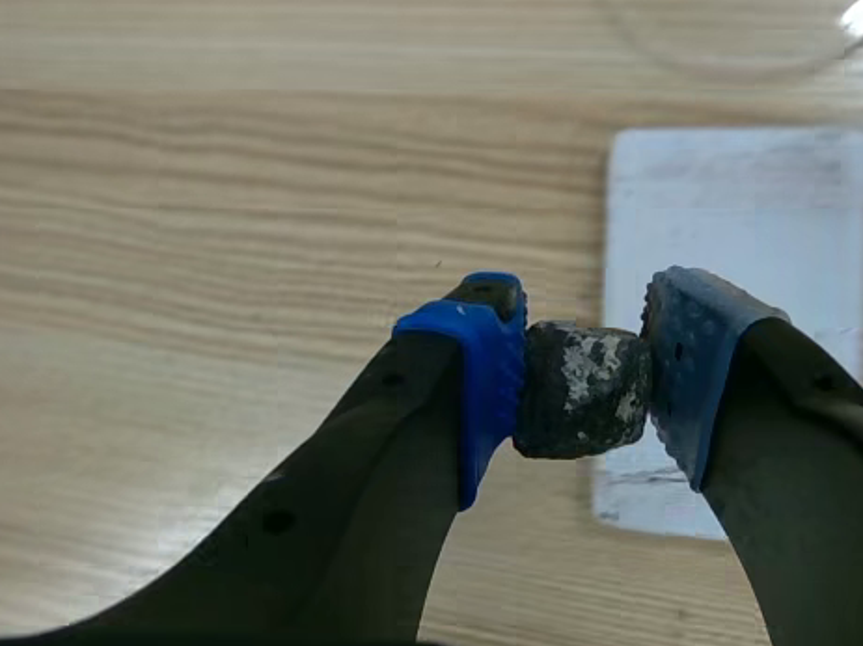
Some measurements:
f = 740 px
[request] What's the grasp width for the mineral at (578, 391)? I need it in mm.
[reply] 21
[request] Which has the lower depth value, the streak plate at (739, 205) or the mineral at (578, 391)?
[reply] mineral
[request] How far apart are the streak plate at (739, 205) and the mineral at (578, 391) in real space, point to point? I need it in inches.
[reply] 2.9
